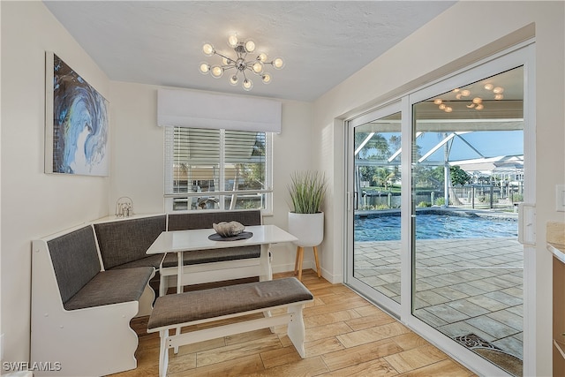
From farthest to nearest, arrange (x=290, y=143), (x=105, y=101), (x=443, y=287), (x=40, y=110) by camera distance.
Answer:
(x=290, y=143)
(x=105, y=101)
(x=443, y=287)
(x=40, y=110)

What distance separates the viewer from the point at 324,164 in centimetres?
335

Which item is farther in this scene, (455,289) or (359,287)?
(359,287)

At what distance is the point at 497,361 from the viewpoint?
1.61 metres

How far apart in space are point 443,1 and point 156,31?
6.68 feet

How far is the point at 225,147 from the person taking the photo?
11.0 ft

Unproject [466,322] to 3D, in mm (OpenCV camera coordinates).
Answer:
(1344, 980, 1826)

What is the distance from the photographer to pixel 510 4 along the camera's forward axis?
1362 millimetres

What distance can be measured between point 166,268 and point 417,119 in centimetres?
269

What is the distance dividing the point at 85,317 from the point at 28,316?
32cm

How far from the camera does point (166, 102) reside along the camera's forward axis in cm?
297

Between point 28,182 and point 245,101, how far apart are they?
7.64 feet

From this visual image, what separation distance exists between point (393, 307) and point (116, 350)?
2327 millimetres

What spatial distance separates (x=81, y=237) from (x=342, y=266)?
2.73 meters

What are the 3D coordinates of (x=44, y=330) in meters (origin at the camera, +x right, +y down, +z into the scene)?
(-1.50, 0.90, 1.58)

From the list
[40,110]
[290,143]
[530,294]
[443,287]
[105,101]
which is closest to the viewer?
[530,294]

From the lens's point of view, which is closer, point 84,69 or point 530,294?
point 530,294

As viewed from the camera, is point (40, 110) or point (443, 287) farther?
point (443, 287)

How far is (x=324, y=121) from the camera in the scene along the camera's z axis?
3355 mm

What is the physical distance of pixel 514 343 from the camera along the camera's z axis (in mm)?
1577

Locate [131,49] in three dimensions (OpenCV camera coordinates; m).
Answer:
(-1.33, -1.22, 2.19)

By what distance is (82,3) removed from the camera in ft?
5.38

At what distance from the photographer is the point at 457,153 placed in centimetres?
190
